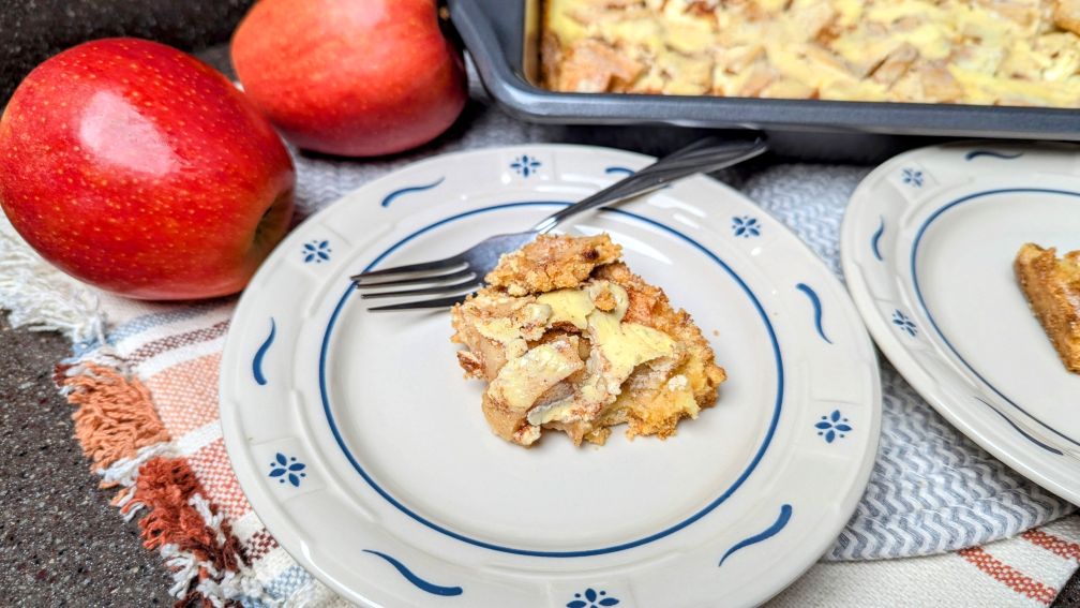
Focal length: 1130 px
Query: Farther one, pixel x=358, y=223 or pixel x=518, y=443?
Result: pixel x=358, y=223
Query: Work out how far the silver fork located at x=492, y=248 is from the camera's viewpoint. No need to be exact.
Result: ~0.43 m
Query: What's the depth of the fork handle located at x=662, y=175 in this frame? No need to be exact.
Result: ~0.44 m
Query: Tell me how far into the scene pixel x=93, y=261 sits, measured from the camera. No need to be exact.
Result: ~0.41 m
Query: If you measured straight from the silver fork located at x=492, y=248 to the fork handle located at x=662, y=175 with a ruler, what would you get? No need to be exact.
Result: ~0.07 m
